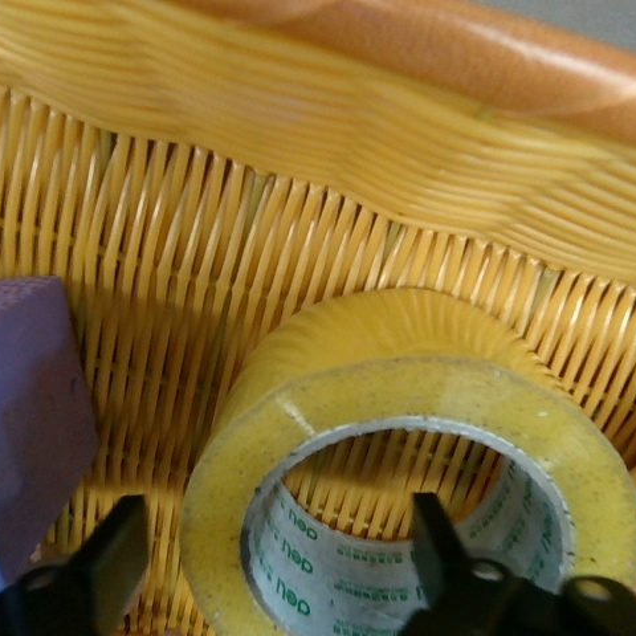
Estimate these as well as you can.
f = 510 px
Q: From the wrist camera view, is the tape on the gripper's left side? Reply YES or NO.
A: NO
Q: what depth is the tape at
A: 10.9 centimeters
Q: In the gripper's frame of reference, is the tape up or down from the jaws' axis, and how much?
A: Up: 5.8 centimeters
